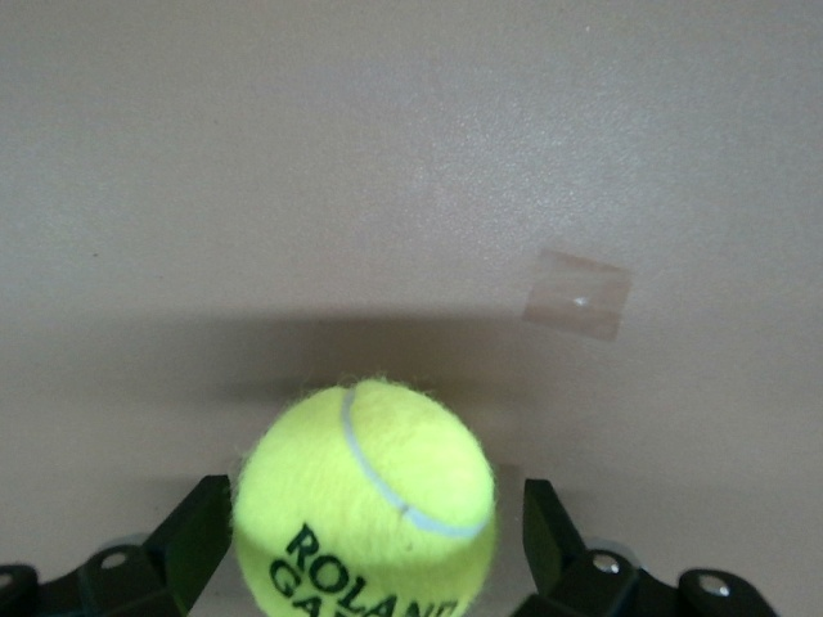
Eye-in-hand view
### my fingertips and the tennis ball at x=367, y=503: how far apart? Use a full sentence.
Measured from the fingertips, the tennis ball at x=367, y=503 is 6.2 centimetres away.

